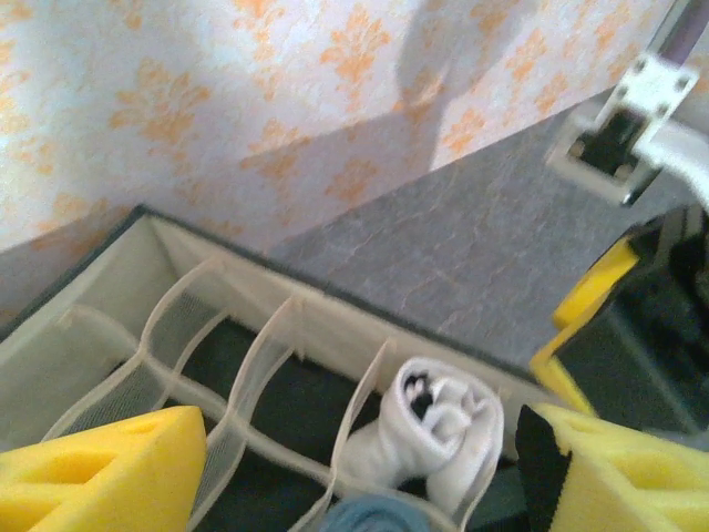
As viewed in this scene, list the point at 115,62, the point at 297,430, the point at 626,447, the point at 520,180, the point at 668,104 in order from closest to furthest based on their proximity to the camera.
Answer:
the point at 626,447, the point at 668,104, the point at 115,62, the point at 297,430, the point at 520,180

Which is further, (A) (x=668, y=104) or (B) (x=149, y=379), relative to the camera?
(B) (x=149, y=379)

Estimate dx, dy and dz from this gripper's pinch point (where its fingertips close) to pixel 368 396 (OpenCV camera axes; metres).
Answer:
(0.012, 0.054, 0.207)

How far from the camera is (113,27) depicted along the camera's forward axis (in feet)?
0.714

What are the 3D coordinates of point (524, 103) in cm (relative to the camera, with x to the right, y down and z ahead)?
(20.0, -18.7, 49.5)

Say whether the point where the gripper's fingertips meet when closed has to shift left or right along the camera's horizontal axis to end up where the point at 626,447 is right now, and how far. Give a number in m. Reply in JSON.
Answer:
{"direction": "right", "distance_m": 0.043}

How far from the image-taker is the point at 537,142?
512mm

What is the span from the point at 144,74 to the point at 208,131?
0.054 metres

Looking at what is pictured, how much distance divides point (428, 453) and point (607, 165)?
0.155 metres

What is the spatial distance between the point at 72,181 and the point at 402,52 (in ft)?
0.822

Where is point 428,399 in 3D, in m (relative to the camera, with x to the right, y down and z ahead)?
(0.041, 0.068, 0.225)

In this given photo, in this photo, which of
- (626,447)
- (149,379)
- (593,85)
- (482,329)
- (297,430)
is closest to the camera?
(626,447)

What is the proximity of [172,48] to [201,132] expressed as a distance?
0.183 ft

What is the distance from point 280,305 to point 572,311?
0.168 m

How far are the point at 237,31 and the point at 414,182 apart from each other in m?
0.252

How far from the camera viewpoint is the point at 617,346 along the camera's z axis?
16.6 centimetres

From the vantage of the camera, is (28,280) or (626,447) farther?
(28,280)

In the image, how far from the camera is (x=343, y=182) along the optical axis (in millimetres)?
401

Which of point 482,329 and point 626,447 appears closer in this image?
point 626,447

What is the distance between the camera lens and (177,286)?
0.280m

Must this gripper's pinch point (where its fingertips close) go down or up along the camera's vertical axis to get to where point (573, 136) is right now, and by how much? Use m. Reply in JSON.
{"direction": "up", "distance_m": 0.085}

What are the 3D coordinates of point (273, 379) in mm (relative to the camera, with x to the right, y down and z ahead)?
(-56, 83, 320)

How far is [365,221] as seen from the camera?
0.425m

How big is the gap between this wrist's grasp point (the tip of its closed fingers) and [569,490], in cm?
4.2

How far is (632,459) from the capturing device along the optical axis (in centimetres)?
6.9

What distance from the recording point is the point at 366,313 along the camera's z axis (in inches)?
9.80

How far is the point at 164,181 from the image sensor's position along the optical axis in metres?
0.293
